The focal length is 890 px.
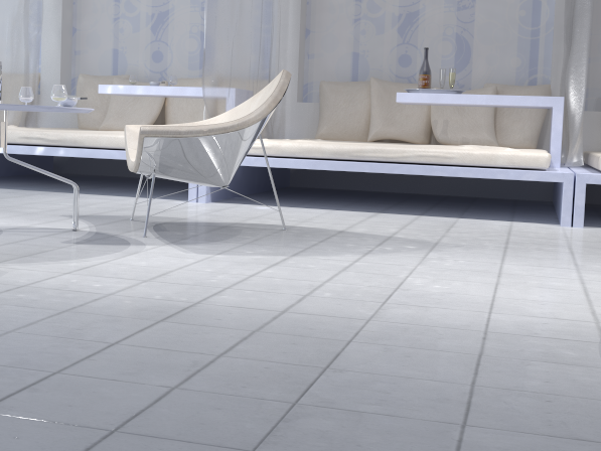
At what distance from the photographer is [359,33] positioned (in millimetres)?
7383

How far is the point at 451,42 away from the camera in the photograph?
721 cm

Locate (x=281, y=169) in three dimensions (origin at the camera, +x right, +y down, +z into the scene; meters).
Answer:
(-0.15, -0.45, 7.14)

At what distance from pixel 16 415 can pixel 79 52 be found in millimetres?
7015

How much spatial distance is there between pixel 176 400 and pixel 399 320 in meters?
0.89

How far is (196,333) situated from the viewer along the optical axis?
6.82ft

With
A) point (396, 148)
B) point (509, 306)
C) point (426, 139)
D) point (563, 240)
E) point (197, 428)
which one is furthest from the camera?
point (426, 139)

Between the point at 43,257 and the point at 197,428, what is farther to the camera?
the point at 43,257

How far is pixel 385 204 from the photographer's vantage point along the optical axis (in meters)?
5.96

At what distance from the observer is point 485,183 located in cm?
706

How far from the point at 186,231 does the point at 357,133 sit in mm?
3298

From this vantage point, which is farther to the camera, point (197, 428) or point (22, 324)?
point (22, 324)

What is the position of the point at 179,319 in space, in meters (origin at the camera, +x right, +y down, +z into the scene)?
(-0.30, 0.23, 2.22)

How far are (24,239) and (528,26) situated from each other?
15.9ft

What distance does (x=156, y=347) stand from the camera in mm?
1932

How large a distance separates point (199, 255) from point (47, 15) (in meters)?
5.31

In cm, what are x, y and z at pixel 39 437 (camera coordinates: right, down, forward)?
(-40, 32, 136)

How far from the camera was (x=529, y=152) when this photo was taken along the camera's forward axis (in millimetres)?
5092

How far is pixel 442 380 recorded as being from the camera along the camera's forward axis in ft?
5.87

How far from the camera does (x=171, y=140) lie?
3.64 m

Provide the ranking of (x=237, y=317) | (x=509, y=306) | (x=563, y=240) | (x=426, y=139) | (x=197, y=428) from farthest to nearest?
(x=426, y=139), (x=563, y=240), (x=509, y=306), (x=237, y=317), (x=197, y=428)

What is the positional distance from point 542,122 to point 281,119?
80.5 inches

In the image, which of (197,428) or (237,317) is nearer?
(197,428)
